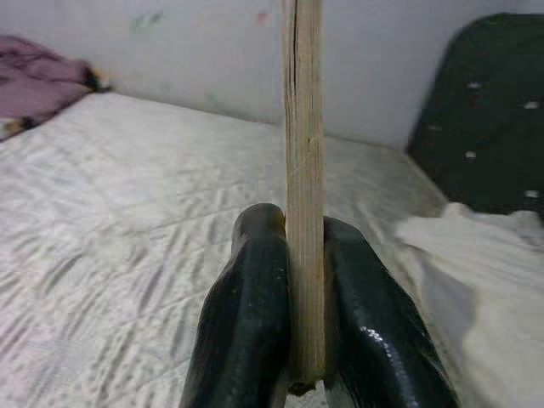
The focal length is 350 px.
**Question:** camera to the point at x=456, y=350 distance pls
Give it in m. Digits only.
**Answer:** 0.521

**Question:** Is the point at x=98, y=134 at less than 2 m from the camera? Answer yes or no.
**Answer:** Yes.

**Question:** Tell me the distance from the camera to the point at x=31, y=190. Give it in m. Digits only.
**Answer:** 0.725

**Question:** What's the depth to the point at x=99, y=223 (m)? Digits only.
**Answer:** 0.676

**Question:** Give me the direct distance from the point at x=132, y=230 to the point at x=291, y=254. Give it in m. Digits only.
**Answer:** 0.665

